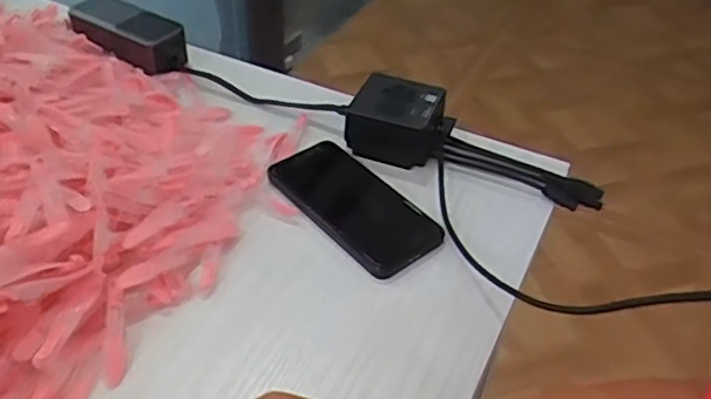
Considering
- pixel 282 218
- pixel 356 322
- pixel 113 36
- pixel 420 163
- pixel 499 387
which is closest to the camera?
pixel 356 322

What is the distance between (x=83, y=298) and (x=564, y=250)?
4.604 ft

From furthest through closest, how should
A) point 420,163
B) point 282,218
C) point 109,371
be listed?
point 420,163
point 282,218
point 109,371

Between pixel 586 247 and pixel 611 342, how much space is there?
1.020 feet

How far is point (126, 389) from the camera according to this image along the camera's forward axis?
0.430 metres

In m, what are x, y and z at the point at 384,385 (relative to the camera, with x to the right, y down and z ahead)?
(0.019, 0.126, 0.442)

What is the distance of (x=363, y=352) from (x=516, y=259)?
0.159 meters

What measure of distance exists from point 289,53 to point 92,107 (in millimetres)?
1872

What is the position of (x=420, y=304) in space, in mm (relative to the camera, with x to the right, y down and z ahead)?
(49, 79, 493)

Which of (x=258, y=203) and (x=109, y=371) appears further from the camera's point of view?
(x=258, y=203)

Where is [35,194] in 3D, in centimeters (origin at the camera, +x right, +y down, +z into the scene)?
(-23.0, -0.4, 47.0)

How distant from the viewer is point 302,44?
7.844 ft

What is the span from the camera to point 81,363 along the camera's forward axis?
0.425 meters

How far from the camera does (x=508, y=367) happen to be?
142.6 cm

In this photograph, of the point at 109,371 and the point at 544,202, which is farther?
the point at 544,202

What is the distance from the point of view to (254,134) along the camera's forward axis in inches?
25.01

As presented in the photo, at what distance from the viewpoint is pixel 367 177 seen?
0.591m

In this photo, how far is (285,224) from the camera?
549mm

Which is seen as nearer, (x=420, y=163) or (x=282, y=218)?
(x=282, y=218)

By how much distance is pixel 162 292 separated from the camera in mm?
477

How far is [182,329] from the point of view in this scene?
1.532 ft

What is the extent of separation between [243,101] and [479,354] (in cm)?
36.4

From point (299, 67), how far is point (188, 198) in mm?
2024
